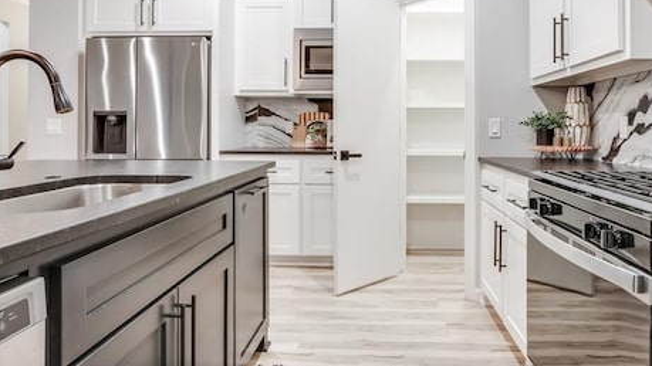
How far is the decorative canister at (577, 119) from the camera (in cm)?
282.4
